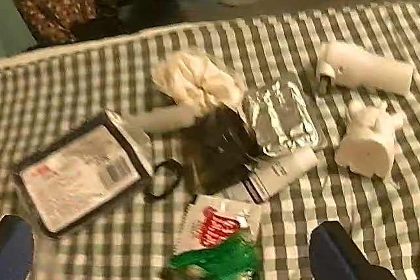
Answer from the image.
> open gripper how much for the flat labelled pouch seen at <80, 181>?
7.6 centimeters
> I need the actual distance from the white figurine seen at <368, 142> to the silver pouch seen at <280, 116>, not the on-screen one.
9.7 centimeters
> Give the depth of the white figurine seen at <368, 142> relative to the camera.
28.0 centimeters
